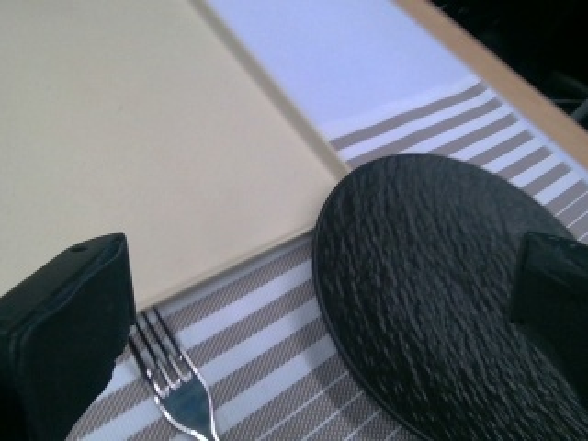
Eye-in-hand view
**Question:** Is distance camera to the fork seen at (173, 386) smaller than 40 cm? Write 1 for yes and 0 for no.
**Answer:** 1

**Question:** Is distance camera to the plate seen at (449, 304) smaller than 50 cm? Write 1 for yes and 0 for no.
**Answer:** 1

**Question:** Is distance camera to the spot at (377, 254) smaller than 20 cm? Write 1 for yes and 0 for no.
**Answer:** 0

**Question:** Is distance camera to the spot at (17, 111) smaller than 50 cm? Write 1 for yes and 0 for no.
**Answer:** 1

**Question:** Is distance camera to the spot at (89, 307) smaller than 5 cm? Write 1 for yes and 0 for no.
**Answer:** 0

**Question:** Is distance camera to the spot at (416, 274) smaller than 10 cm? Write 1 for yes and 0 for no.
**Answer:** 0

